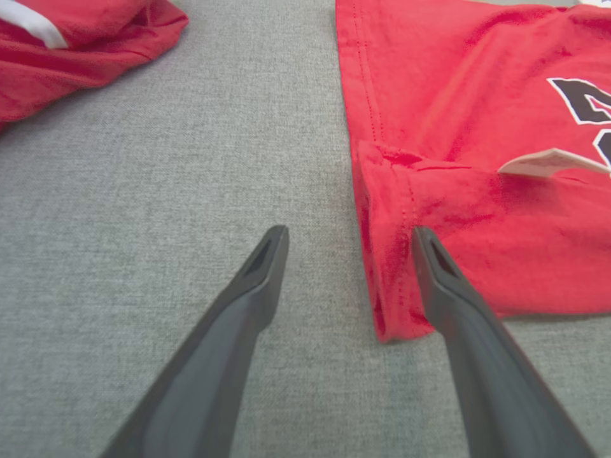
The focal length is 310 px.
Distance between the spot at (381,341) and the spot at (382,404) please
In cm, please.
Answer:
2.1 centimeters
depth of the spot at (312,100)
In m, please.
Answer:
0.163 meters
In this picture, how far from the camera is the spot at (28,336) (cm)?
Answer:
11.0 centimeters
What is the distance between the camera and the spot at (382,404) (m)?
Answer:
0.105 meters
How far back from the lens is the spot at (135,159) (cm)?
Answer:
14.2 centimeters
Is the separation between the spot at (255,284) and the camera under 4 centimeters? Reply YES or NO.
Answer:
NO
